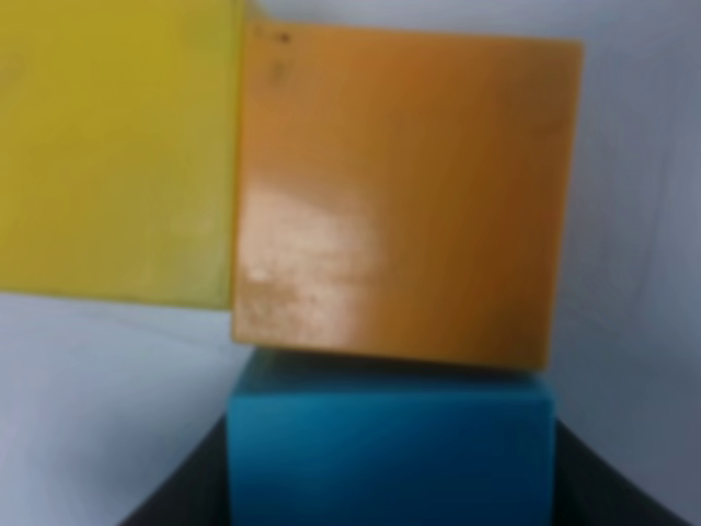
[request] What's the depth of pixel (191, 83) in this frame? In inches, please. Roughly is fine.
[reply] It's roughly 4 inches from the lens.
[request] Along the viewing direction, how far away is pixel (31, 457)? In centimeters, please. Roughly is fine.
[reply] Approximately 13 centimeters.
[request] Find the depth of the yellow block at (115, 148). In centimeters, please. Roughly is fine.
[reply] That's 9 centimeters.
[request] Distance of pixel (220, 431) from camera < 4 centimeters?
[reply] no
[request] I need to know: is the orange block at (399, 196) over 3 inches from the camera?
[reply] yes
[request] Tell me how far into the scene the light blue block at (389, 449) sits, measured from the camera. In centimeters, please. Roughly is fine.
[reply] 9 centimeters.
